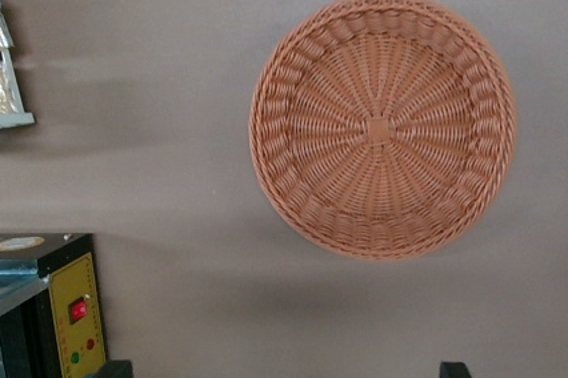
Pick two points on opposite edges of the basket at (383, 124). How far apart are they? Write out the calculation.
Physical size ≈ 28.8 cm
Edges: (250, 126), (514, 126)
Apparent size = 514 - 250 = 264 px
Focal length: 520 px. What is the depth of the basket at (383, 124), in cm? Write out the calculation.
Depth = focal length · physical size / apparent size = 520 · 28.8 / 264 = 56.7 cm
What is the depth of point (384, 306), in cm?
66.8
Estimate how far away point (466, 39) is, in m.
0.537
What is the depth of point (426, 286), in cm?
65.8
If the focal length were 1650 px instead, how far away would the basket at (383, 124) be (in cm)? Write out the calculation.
Depth = focal length · physical size / apparent size = 1650 · 28.8 / 264 = 180.0 cm
